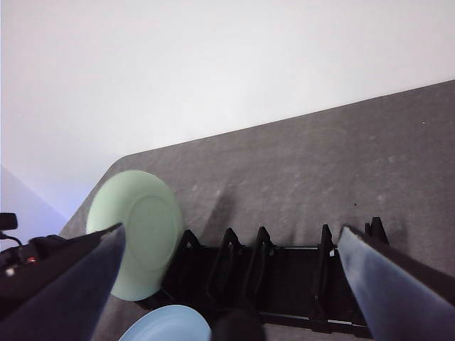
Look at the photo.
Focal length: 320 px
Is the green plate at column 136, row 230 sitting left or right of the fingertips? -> Easy: left.
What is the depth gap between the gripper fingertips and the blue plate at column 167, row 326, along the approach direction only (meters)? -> About 0.265 meters along the axis.
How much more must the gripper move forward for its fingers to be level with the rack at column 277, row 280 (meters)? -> Around 0.267 meters to go.
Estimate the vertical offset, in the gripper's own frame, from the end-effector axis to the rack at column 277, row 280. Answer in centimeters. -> Move 25.3 centimeters down.
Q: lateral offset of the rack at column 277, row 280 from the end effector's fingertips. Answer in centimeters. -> Best guess: 6.6 centimeters right.
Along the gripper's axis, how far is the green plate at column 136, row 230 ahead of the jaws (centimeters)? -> Something like 26.0 centimeters.
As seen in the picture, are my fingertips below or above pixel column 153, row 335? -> The fingertips appear above pixel column 153, row 335 in the picture.
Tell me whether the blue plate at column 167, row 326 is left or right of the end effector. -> Hmm, left.
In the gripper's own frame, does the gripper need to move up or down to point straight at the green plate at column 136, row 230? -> You'd move down.
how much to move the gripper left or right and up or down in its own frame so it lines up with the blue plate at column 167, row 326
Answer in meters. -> Shift 0.102 meters left and 0.339 meters down.
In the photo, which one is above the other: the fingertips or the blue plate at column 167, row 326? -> The fingertips appear above the blue plate at column 167, row 326 in the photo.
